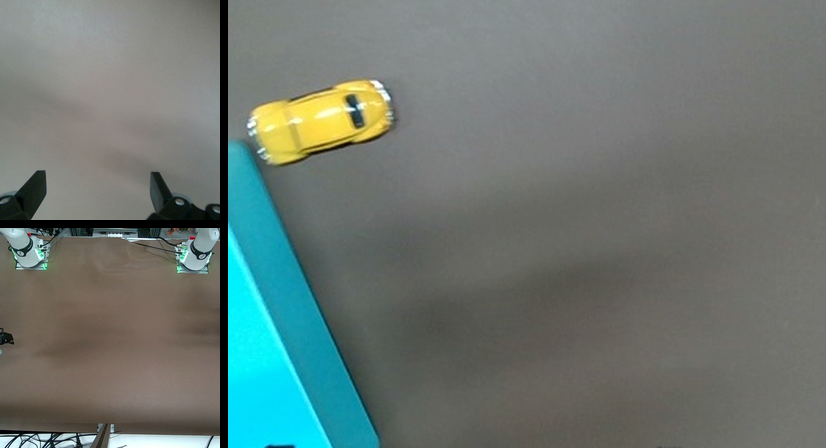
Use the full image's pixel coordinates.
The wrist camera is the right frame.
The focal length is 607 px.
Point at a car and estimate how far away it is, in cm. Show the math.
Location: (324, 120)
Edges: (254, 140), (391, 103)
Apparent span = sqrt((391 - 254)^2 + (140 - 103)^2) = 142 px
Actual span: about 11.1 cm
Depth = focal length * actual span / apparent span = 607 * 11.1 / 142 = 47.4 cm
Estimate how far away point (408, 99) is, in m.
0.486
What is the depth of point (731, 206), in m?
0.510
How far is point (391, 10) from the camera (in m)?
0.471
